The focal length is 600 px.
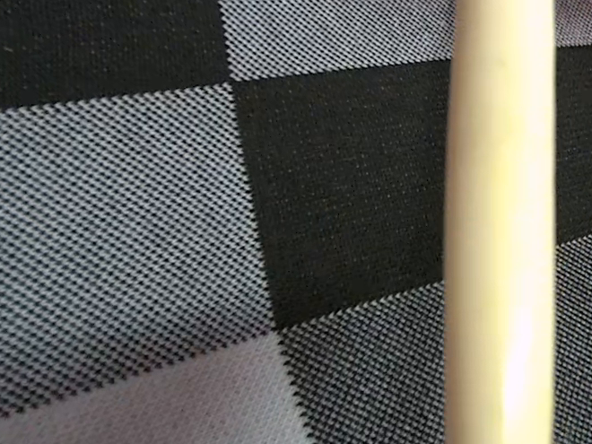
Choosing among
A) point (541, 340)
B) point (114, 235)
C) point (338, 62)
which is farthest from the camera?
point (338, 62)

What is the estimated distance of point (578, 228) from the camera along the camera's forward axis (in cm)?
20.9

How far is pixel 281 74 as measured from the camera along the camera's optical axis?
206 mm

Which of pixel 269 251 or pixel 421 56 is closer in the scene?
pixel 269 251

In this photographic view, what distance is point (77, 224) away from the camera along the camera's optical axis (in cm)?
18.5

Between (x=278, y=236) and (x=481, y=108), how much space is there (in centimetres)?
13.2

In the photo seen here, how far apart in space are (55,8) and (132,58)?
0.024 m

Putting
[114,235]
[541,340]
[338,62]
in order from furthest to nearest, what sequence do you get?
[338,62] > [114,235] > [541,340]

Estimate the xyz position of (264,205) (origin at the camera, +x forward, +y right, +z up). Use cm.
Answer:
(19.3, -0.7, 0.5)

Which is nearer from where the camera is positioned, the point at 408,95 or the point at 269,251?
the point at 269,251

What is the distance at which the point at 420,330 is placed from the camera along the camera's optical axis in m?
0.189

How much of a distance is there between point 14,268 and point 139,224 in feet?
0.090

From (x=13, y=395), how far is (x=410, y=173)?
11.4cm

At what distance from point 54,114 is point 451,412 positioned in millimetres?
156

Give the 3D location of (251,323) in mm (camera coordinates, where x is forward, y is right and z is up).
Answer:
(184, -9, -25)

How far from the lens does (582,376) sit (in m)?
0.193

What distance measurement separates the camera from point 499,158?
0.061 meters

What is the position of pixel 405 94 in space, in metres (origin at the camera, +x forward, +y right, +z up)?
(0.212, 0.038, 0.042)

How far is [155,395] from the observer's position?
0.176 m

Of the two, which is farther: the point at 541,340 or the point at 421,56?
the point at 421,56

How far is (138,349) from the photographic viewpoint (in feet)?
0.585

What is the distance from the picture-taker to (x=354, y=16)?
0.218m

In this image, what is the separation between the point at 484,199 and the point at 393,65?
0.529 feet
